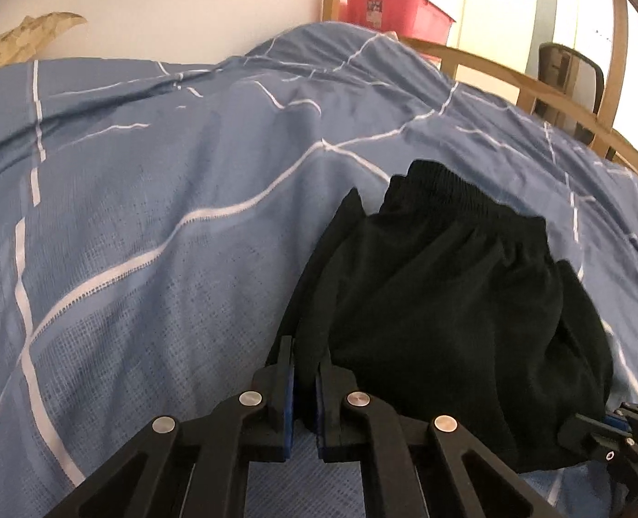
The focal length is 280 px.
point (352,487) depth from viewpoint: 0.089m
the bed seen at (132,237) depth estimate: 0.136m
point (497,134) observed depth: 0.457m
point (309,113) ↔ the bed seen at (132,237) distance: 0.229m
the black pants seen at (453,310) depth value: 0.116m
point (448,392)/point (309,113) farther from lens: Point (309,113)
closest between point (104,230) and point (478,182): Point (104,230)
